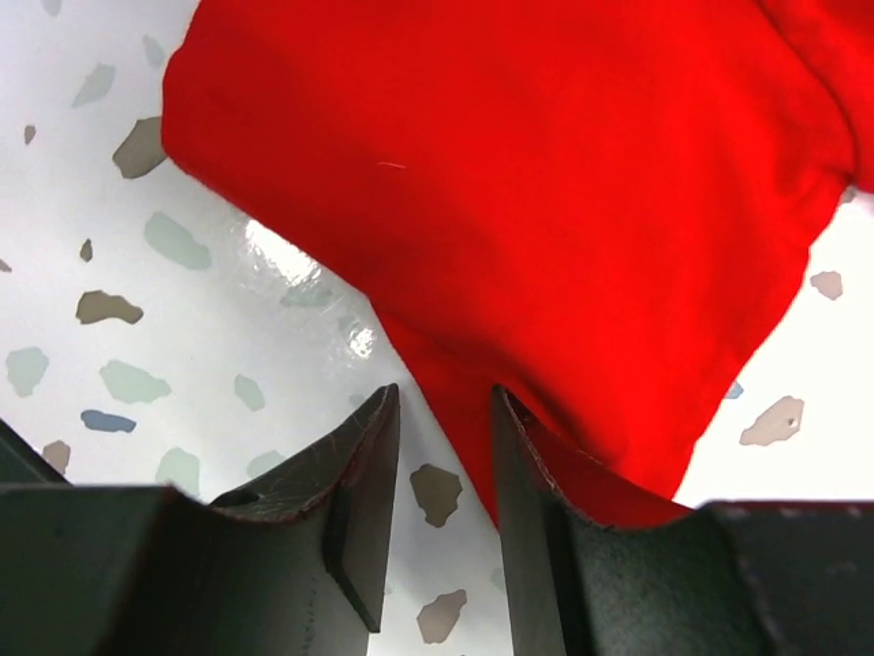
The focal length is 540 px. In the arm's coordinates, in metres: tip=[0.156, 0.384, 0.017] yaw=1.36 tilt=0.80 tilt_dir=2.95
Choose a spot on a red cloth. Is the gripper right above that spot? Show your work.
Red cloth: pixel (575, 197)
Where the gripper would land: (442, 400)
Offset right in the image ≈ 0.035 m
Offset up in the image ≈ 0.055 m
Image right, in the arm's axes = (cos(yaw), sin(yaw)) = (cos(1.36), sin(1.36)) = (0.209, 0.978)
Image up, in the arm's axes = (-sin(yaw), cos(yaw)) = (-0.978, 0.209)
Move = offset right × image right + offset up × image up = 0.035 × (0.209, 0.978) + 0.055 × (-0.978, 0.209) = (-0.046, 0.046) m
Target = tip + move = (0.156, 0.384) + (-0.046, 0.046) = (0.110, 0.430) m
Distance to move = √((-0.046)² + 0.046²) = 0.065 m
Lined up (within 0.02 m)? 0.065 ≥ 0.02, so no
